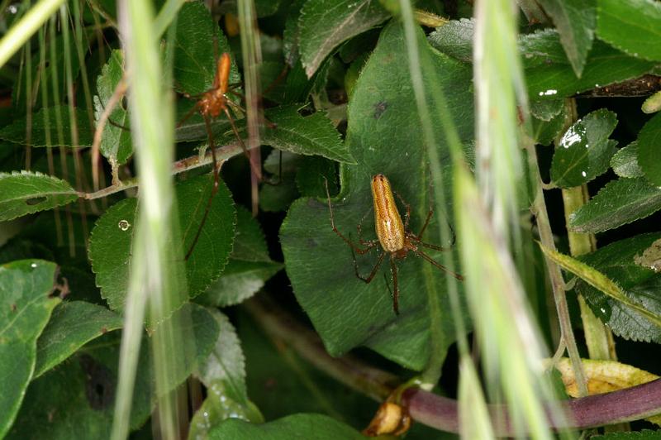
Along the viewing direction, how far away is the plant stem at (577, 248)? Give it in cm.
Roughly 16.5 centimeters.
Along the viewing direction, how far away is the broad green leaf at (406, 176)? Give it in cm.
Roughly 15.9 centimeters.
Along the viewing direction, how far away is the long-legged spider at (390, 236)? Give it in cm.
Roughly 16.1 centimeters.
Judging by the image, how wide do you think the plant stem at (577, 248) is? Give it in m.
It's about 0.003 meters across.
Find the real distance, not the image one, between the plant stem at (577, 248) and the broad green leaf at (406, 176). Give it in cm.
Estimated: 2.5 centimeters.
